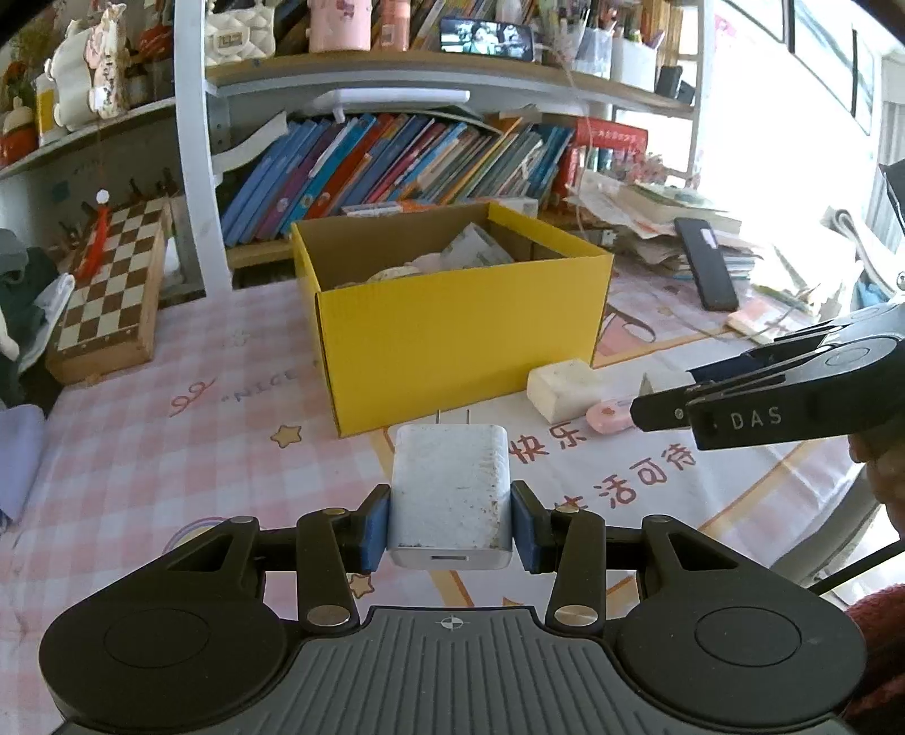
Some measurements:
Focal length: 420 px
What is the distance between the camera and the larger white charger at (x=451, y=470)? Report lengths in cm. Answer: approximately 14.0 cm
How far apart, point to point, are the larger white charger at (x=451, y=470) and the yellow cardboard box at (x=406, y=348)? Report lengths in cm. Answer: approximately 16.0 cm
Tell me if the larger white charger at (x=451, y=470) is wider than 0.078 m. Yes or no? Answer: no
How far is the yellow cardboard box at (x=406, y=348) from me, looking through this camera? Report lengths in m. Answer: approximately 0.287 m
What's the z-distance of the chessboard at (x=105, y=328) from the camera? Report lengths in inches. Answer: approximately 13.7 in
